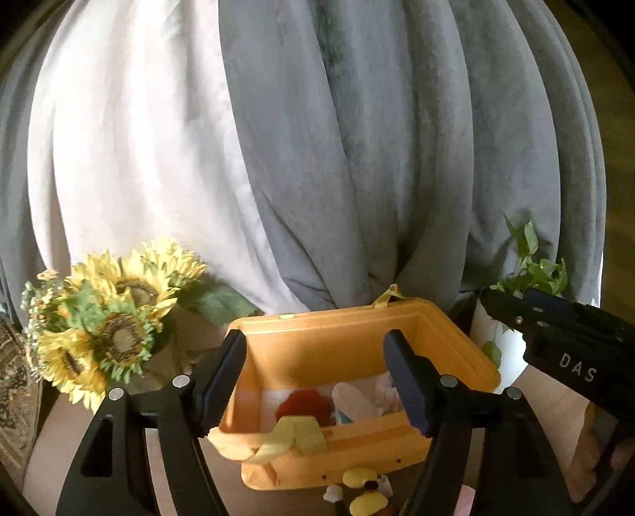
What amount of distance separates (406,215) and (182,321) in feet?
1.361

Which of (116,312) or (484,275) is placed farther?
(484,275)

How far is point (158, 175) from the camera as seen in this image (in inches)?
10.77

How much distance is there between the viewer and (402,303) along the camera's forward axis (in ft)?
1.111

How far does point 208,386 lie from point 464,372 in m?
0.272

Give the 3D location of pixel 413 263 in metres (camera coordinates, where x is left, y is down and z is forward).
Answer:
(-0.149, -0.009, 0.348)

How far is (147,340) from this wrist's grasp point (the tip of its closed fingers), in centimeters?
14.6

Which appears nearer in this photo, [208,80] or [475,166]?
[208,80]

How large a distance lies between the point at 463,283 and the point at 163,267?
528mm

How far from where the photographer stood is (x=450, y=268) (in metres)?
0.334

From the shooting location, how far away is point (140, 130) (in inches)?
9.43

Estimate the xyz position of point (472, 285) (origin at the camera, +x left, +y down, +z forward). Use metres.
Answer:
(-0.331, 0.033, 0.434)

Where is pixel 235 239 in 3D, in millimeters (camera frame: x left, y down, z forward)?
(110, -42, 327)

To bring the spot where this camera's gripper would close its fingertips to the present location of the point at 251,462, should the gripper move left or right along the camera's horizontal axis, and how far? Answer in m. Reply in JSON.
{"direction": "left", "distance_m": 0.052}

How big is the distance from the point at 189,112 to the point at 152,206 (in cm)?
15.0

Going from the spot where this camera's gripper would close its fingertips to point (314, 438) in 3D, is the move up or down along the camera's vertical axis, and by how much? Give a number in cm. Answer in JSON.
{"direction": "down", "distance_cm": 9.1}

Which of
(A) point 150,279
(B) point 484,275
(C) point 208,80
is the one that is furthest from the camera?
(B) point 484,275

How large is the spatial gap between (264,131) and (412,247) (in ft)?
0.905

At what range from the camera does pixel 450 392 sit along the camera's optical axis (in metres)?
0.067

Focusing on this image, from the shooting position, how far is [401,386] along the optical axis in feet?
0.277

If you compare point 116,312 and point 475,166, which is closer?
point 116,312

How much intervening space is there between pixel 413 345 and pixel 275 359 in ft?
0.705

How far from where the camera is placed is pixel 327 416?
26.4 centimetres

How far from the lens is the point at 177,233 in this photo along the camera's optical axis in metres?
0.309

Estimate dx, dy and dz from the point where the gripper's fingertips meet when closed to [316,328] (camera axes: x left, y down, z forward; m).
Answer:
(-0.002, 0.044, 0.190)

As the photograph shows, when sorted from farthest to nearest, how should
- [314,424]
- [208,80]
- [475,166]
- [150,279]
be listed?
[475,166], [208,80], [150,279], [314,424]

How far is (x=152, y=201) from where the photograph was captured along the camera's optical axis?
297mm
